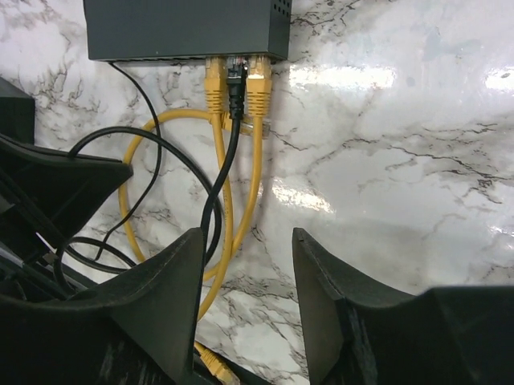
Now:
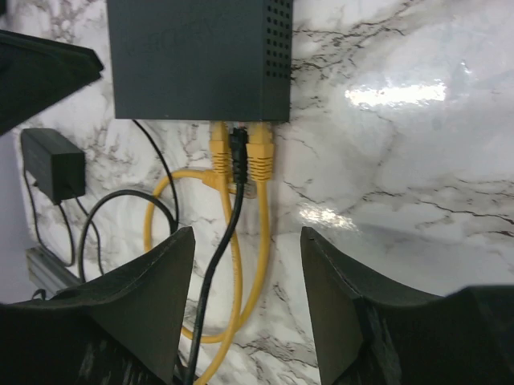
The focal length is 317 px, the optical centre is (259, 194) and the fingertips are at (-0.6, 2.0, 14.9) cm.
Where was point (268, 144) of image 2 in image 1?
[268, 79]
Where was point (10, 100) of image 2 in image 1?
out of view
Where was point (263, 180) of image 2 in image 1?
[260, 114]
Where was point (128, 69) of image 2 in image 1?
[109, 2]
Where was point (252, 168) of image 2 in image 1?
[250, 103]
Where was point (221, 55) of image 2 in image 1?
out of view
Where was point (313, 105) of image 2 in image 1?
[303, 59]
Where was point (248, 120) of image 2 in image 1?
[252, 53]
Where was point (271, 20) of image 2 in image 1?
out of view
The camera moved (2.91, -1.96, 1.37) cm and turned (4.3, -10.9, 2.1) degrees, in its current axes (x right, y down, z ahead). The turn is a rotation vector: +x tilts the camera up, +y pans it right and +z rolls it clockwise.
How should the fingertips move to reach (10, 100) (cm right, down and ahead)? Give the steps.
Match in image 1: out of view, so can't triangulate
Estimated depth ≈ 14.6 cm
Right of the camera = (x - centre x) · depth / focal length = (10 - 259) · 14.6 / 317 = -11.5 cm
Down from the camera = (y - centre y) · depth / focal length = (100 - 194) · 14.6 / 317 = -4.3 cm
Offset = (right, down, depth) - fingertips = (-11.5, -4.3, 14.6) - (-0.6, 2.0, 14.9) = (-10.9, -6.3, -0.3) cm
If I closed now, would that point be between the fingertips? no
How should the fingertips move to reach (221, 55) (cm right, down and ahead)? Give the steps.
Match in image 1: out of view, so can't triangulate
Estimated depth ≈ 17.0 cm
Right of the camera = (x - centre x) · depth / focal length = (221 - 259) · 17.0 / 317 = -2.0 cm
Down from the camera = (y - centre y) · depth / focal length = (55 - 194) · 17.0 / 317 = -7.5 cm
Offset = (right, down, depth) - fingertips = (-2.0, -7.5, 17.0) - (-0.6, 2.0, 14.9) = (-1.4, -9.5, 2.1) cm
If I closed now, would that point be between the fingertips? no
